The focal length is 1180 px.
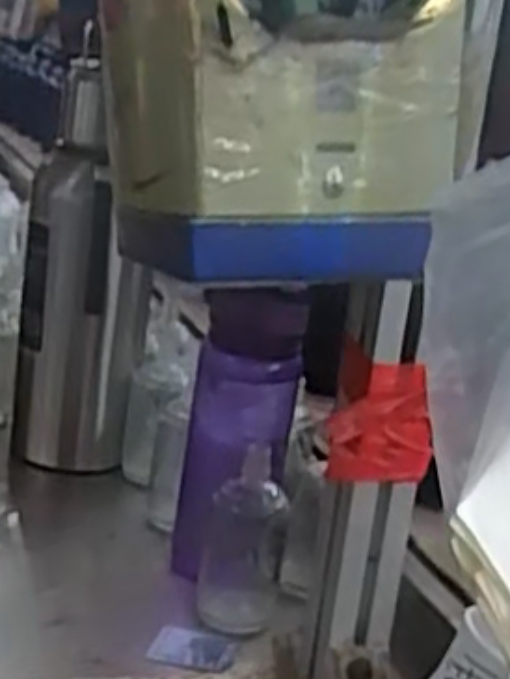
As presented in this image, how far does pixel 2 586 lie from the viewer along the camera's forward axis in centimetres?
79.3

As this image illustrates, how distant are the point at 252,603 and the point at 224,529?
0.194 feet

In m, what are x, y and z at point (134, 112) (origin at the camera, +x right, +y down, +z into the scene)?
(-0.057, -0.106, 0.582)

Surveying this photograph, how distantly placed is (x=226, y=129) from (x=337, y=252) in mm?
85

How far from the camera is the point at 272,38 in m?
0.536

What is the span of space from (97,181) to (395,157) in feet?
1.391

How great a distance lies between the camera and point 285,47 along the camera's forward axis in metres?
0.539

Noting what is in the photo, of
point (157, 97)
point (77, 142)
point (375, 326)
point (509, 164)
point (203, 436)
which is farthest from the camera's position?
point (77, 142)

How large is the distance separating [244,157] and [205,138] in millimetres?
21

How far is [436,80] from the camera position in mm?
582

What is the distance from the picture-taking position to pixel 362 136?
57.3 centimetres

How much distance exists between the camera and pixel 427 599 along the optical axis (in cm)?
81.9

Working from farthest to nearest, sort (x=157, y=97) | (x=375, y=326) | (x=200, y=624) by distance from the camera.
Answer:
(x=200, y=624) → (x=375, y=326) → (x=157, y=97)

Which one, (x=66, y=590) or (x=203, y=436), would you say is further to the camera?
(x=203, y=436)

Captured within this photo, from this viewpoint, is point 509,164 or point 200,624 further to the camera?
point 200,624

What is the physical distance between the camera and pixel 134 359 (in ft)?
3.335

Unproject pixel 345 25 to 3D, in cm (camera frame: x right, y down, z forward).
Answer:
(4.0, -13.7, 54.9)

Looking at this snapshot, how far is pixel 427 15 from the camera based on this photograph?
1.851 ft

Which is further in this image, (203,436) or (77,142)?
(77,142)

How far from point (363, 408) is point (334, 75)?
7.35 inches

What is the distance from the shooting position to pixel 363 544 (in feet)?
2.237

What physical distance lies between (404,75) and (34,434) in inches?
21.02

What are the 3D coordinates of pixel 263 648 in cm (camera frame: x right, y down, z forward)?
(0.6, 20.2, 75.4)
